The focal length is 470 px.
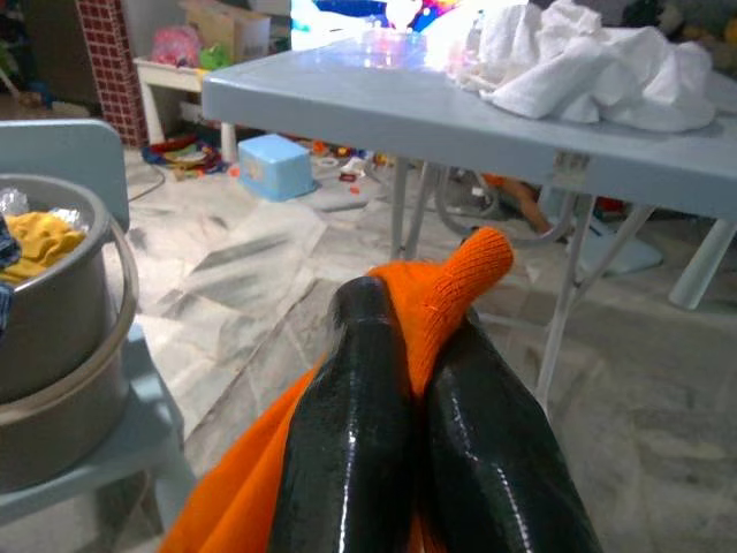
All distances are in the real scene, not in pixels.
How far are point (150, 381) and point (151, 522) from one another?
0.303m

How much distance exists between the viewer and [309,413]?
0.062 m

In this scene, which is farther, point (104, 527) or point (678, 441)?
point (678, 441)

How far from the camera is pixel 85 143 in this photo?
0.675m

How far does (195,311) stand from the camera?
1.288 metres

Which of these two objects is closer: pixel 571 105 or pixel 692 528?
pixel 571 105

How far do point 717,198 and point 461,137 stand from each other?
240 mm

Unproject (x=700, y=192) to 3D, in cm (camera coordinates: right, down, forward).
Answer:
(30.4, -7.5, 42.5)

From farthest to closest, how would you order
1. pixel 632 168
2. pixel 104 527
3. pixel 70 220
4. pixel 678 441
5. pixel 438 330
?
pixel 678 441, pixel 104 527, pixel 70 220, pixel 632 168, pixel 438 330

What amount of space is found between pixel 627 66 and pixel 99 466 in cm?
80.4

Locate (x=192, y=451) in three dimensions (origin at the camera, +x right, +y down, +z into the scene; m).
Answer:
(-0.363, 0.362, 0.956)

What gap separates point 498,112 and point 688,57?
0.319m

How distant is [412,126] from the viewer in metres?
0.468

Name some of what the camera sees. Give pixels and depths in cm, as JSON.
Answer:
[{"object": "orange garment", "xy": [461, 271], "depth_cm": 7.1}]

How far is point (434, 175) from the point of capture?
94.6 centimetres

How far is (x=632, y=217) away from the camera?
0.742 meters

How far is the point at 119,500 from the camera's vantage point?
864 millimetres

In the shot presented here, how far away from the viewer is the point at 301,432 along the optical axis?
0.200 ft
